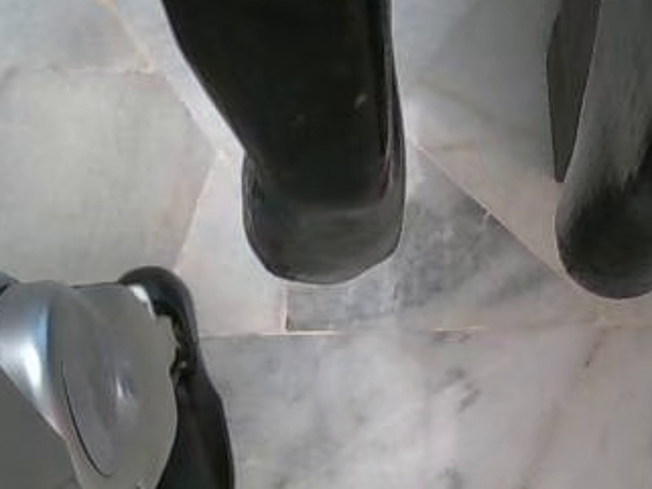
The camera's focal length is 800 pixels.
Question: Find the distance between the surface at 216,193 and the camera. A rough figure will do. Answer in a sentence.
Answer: Seen from the camera, the surface at 216,193 lies at a depth of 25 inches.

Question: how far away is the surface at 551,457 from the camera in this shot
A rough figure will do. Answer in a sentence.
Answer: The distance between the camera and the surface at 551,457 comes out to 23 inches.

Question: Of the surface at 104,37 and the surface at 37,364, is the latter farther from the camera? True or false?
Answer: false

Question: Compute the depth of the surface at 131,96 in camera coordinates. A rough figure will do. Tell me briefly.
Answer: The scene depth at the surface at 131,96 is 26 inches.

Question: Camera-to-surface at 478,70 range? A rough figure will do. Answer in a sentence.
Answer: From the viewpoint of this photo, the surface at 478,70 is 27 inches away.

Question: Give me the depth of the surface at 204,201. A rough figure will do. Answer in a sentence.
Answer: Measured from the camera, the surface at 204,201 is 25 inches away.

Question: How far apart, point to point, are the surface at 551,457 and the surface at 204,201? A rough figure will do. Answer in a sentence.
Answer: A straight line from the surface at 551,457 to the surface at 204,201 would be 13 inches long.

